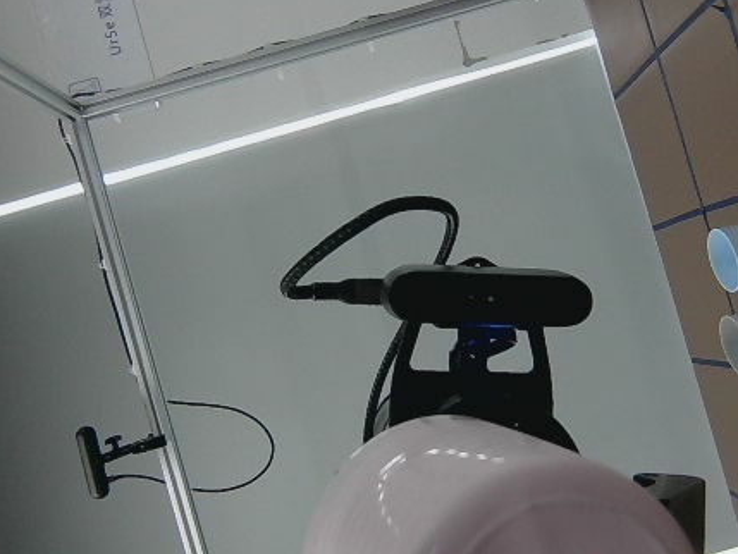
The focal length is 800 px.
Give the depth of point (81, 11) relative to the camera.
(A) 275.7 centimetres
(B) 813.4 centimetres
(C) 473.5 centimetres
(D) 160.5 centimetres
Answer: (A) 275.7 centimetres
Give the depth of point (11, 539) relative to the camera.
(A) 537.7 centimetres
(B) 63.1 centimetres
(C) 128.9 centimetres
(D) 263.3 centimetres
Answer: (D) 263.3 centimetres
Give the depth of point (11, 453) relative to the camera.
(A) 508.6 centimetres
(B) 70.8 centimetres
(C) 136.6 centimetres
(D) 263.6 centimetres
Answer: (D) 263.6 centimetres
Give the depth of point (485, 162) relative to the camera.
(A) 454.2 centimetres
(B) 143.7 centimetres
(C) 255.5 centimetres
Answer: (C) 255.5 centimetres
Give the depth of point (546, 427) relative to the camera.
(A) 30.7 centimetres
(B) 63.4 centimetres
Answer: (A) 30.7 centimetres
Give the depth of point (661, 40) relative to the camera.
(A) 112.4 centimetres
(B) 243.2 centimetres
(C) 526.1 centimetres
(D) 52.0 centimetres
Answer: (A) 112.4 centimetres
